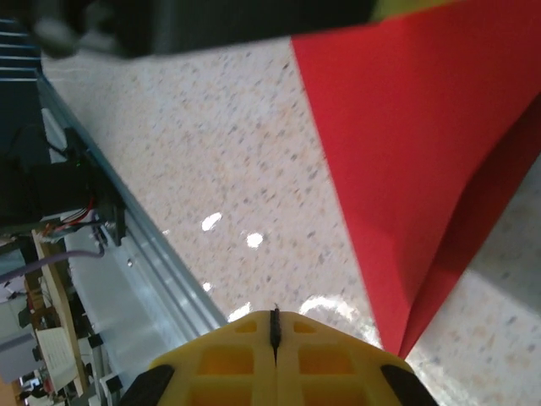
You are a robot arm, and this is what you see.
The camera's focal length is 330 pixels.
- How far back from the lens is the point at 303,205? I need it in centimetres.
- 15.1 centimetres
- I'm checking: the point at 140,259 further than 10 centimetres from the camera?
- yes
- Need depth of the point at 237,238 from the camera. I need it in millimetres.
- 201 millimetres
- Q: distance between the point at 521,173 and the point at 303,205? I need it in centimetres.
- 8.4 centimetres
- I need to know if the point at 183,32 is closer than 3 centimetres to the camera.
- no
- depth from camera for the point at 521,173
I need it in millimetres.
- 85 millimetres
